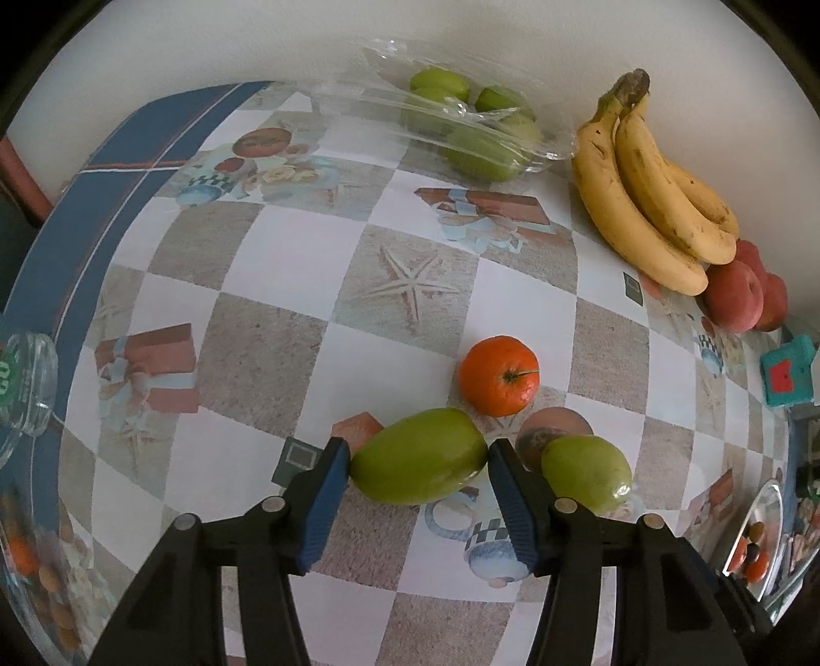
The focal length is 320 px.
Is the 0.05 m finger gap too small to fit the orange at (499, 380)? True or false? False
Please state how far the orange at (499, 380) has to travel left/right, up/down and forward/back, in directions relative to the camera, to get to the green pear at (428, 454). 0.031 m left / 0.024 m down / 0.025 m back
